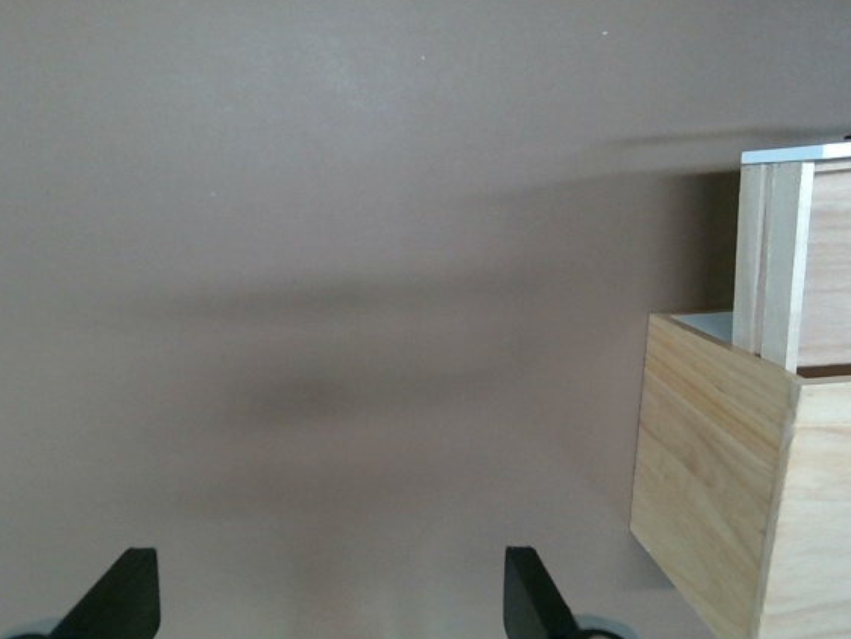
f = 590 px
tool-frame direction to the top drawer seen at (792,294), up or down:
up
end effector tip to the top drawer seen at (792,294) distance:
41.3 cm
